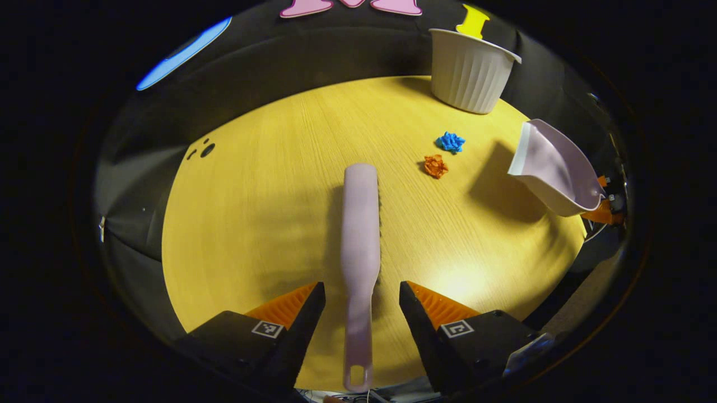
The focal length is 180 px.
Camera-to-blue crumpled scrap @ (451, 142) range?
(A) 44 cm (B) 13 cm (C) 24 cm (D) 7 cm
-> C
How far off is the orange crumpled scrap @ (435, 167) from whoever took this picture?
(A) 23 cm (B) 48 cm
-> A
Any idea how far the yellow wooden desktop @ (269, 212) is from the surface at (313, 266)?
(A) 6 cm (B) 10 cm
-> B
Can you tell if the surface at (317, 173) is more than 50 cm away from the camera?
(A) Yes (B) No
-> B
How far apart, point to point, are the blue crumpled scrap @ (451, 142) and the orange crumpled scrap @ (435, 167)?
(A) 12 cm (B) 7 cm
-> B
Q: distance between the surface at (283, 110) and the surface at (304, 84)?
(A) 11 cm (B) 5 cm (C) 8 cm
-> A
